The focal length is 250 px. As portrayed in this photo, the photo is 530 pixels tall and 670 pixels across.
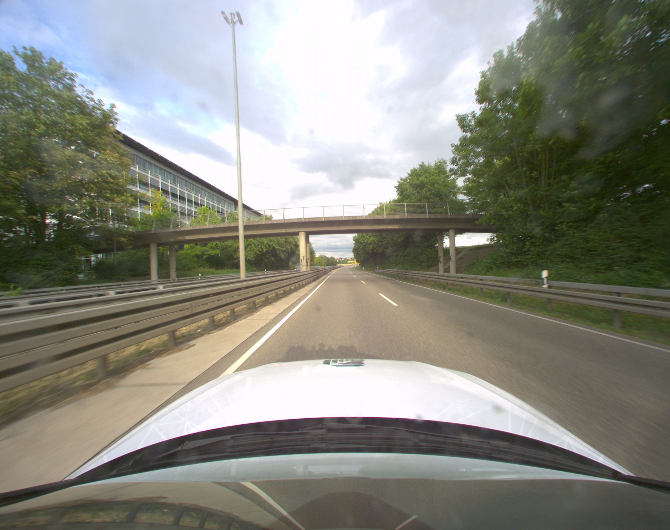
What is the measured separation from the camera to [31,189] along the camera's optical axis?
15.3 m

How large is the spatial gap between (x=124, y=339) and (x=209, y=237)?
23685 millimetres

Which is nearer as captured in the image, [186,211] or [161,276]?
[161,276]

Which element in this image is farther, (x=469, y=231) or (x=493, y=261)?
(x=469, y=231)

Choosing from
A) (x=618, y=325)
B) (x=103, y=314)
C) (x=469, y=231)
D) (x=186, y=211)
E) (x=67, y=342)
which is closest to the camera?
(x=67, y=342)

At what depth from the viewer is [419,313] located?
767 cm

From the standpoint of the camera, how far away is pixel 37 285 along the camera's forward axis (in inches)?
646

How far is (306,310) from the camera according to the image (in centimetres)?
874

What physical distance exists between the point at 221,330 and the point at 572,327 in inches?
325

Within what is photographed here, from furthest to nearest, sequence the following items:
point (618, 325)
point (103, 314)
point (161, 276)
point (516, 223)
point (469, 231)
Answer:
1. point (161, 276)
2. point (469, 231)
3. point (516, 223)
4. point (618, 325)
5. point (103, 314)

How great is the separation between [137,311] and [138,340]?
1.44 feet

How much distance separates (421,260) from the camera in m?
34.0

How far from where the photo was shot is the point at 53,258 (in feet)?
55.1

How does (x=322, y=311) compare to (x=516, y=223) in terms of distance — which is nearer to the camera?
(x=322, y=311)

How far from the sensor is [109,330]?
140 inches

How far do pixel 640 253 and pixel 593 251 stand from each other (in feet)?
6.29

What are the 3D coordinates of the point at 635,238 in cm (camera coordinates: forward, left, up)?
(909, -1111, 96)

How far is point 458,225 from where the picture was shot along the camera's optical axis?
2247cm

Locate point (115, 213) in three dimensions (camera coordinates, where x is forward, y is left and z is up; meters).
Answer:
(18.21, 15.49, 3.57)

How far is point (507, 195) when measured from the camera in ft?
58.0

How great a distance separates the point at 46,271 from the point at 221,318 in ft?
59.2

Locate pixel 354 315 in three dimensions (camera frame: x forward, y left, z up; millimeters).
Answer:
(7588, -579, -1481)

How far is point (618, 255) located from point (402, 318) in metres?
10.1
